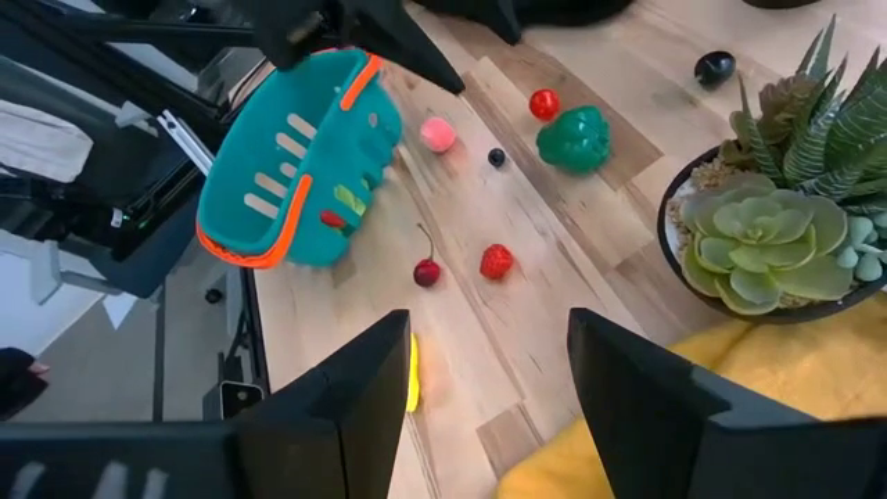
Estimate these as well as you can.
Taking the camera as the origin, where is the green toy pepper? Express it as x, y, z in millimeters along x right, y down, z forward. (89, -81, 325)
